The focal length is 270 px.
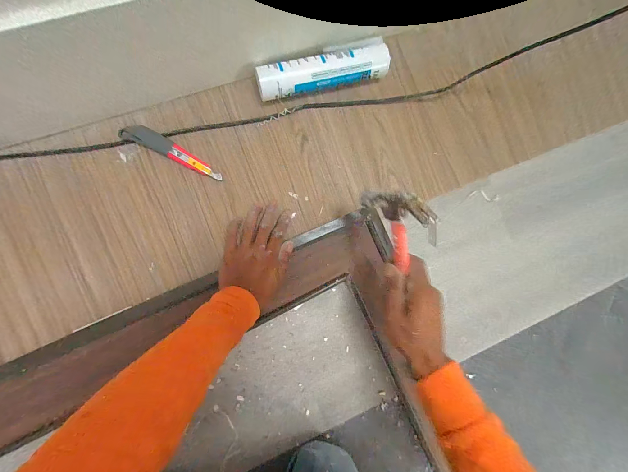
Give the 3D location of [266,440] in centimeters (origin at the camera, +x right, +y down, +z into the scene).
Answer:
(-8.1, 34.8, 46.5)

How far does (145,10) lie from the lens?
1.181ft

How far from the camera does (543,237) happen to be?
536 mm

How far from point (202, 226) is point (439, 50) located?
53.9 cm

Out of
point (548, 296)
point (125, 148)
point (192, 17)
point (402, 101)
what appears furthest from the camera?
point (548, 296)

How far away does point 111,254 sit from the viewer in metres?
0.43

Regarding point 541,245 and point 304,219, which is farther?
point 541,245

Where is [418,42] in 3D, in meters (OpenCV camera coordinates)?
(0.197, -0.364, 0.515)

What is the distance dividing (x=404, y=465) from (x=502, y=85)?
0.75 meters

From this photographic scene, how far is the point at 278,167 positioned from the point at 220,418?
428 mm

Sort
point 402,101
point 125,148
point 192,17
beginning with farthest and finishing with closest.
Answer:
point 402,101
point 125,148
point 192,17

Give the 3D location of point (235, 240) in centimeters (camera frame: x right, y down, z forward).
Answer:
(-12.1, 0.7, 42.2)

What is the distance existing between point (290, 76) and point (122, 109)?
266 millimetres

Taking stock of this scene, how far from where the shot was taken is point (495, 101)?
21.35 inches

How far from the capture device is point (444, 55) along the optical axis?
0.52m

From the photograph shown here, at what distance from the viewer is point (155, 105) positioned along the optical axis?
0.43m

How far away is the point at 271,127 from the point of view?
459 millimetres

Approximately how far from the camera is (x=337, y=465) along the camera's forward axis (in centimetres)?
39.0

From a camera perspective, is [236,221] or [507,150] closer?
[236,221]

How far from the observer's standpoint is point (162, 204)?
437mm

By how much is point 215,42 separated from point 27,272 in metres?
0.45

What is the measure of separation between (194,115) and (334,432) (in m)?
0.58

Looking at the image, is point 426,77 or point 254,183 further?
point 426,77
